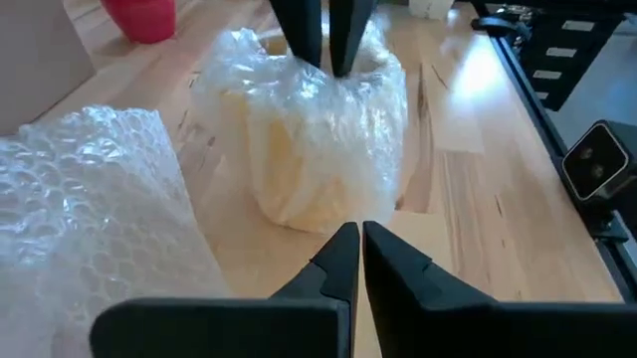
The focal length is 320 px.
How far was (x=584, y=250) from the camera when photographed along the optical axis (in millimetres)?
210

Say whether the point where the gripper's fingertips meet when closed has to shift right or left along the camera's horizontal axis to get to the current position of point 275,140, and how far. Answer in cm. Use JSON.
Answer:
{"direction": "left", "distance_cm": 3.1}

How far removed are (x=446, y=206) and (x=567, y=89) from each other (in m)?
0.549

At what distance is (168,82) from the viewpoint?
13.56 inches

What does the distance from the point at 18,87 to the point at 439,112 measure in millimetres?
379

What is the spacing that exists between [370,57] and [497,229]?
0.148 m

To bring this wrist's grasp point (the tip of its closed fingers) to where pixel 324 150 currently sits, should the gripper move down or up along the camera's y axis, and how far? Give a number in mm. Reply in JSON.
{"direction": "up", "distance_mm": 33}

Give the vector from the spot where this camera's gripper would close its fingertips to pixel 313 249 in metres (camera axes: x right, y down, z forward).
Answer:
(-0.016, 0.024, 0.098)

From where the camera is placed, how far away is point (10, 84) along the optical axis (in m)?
0.268

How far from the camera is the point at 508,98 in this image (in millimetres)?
335

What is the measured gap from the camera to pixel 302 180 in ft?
0.511

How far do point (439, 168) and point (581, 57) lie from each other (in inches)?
19.80

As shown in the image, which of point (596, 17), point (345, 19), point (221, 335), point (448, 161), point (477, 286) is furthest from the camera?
point (596, 17)

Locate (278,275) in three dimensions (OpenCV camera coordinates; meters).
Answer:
(-0.026, 0.057, 0.194)

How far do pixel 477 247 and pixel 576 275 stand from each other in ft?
0.194

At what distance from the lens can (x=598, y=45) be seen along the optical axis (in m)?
0.536

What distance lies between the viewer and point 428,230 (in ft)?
0.719

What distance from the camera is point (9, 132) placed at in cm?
27.2

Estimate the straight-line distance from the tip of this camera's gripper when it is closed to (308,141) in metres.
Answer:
0.050

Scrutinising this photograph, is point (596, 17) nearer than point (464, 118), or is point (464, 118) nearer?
point (464, 118)

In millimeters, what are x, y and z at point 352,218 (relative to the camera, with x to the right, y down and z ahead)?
(18, 21, 181)

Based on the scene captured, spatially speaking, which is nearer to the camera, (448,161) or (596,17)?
(448,161)

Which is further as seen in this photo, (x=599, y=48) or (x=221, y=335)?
(x=599, y=48)

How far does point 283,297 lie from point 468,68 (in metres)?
0.402

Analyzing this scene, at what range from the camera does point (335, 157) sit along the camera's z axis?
5.75 inches

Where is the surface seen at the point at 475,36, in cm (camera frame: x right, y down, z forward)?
(21.4, -20.3, 44.5)

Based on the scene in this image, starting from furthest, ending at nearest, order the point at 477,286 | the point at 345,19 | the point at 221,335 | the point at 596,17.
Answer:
the point at 596,17, the point at 477,286, the point at 345,19, the point at 221,335
